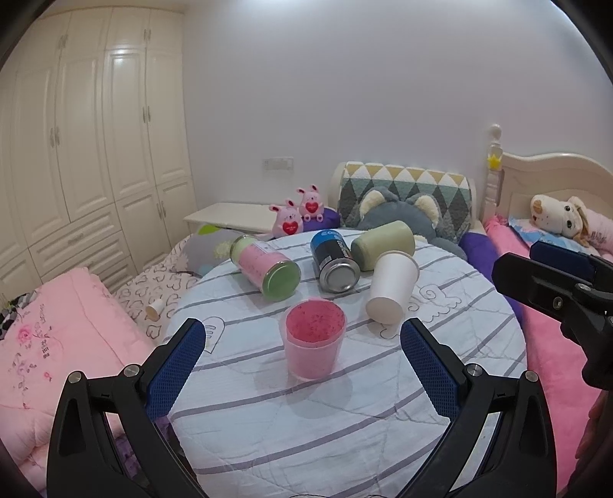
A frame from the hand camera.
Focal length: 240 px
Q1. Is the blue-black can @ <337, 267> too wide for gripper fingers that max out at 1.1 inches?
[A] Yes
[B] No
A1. A

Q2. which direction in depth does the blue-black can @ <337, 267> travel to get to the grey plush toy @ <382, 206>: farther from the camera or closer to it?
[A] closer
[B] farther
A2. B

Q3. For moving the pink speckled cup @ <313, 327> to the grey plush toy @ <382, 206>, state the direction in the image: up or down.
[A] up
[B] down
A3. A

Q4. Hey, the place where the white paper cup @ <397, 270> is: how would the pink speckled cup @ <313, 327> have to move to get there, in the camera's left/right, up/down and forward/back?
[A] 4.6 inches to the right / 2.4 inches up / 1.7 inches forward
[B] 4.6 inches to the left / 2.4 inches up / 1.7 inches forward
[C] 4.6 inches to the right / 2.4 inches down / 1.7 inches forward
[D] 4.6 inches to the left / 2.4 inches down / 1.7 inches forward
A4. A

